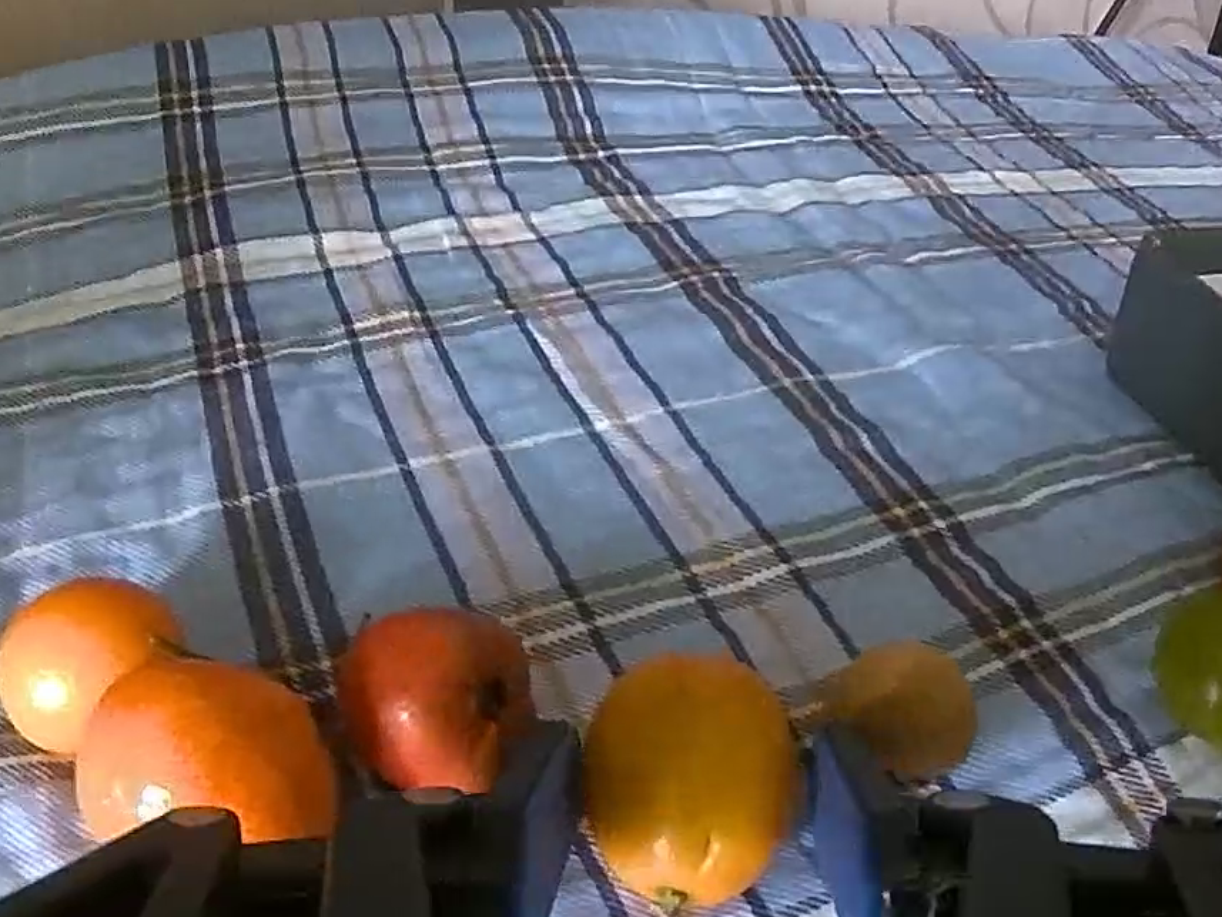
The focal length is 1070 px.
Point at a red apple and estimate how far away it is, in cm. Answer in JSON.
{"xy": [432, 699], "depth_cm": 14.8}
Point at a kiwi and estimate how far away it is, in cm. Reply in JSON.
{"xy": [907, 706], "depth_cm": 16.7}
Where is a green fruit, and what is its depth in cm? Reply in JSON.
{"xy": [1221, 663], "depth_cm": 18.0}
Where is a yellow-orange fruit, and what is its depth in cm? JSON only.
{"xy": [689, 792], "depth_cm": 14.0}
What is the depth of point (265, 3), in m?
0.40
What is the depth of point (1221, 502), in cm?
24.1
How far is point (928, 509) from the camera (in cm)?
22.6
